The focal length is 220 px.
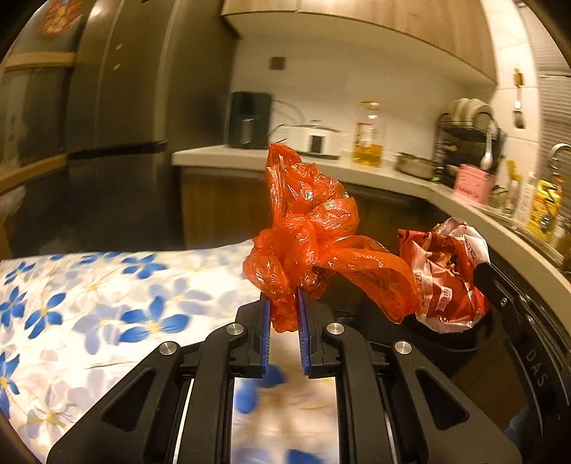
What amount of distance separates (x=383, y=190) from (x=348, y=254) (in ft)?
2.333

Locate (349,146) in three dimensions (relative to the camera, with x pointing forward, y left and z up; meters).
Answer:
(1.162, -0.373, 0.498)

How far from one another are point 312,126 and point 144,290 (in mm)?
907

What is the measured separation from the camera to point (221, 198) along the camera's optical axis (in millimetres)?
805

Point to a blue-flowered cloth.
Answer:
(89, 303)

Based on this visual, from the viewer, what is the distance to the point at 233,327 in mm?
77

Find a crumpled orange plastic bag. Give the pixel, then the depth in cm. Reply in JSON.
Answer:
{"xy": [310, 228], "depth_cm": 12.4}

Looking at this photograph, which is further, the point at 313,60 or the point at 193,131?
the point at 313,60

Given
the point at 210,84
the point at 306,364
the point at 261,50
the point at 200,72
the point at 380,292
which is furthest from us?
the point at 261,50

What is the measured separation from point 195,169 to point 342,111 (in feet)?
2.840

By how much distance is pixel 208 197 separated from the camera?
81.0 cm

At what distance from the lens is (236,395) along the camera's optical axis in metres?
0.174

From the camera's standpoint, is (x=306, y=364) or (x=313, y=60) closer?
(x=306, y=364)

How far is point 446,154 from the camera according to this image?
101.7 cm

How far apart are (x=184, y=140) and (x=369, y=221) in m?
0.804

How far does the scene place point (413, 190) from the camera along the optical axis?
0.689 m

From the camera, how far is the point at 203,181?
2.567 feet

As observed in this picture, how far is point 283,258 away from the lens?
0.381ft

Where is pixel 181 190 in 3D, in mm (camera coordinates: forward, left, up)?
(808, 411, 175)
